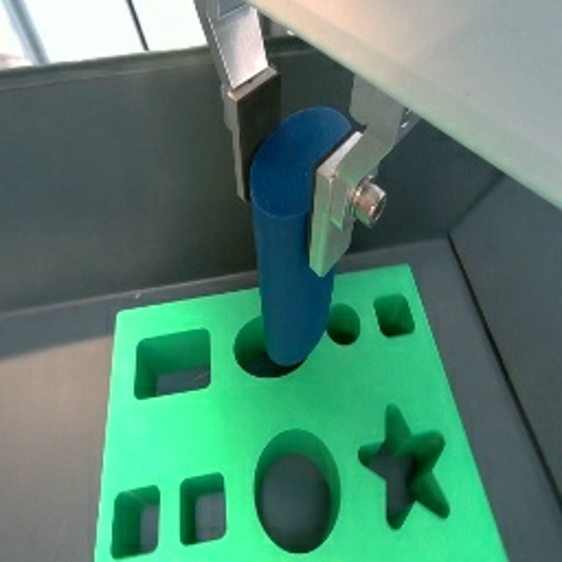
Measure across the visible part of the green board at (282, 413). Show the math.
Physical span ≈ 23.0 cm
Endpoints: (108, 413), (457, 413)
Span in pixels = 457 − 108 = 349 px
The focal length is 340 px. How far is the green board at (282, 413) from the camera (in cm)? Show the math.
Depth = focal length × physical span / span in pixels = 340 × 23.0 / 349 = 22.4 cm
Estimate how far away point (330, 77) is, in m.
0.256
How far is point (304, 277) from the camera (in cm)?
16.1
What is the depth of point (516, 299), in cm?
28.8
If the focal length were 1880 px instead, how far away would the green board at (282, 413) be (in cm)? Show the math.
Depth = focal length × physical span / span in pixels = 1880 × 23.0 / 349 = 123.9 cm
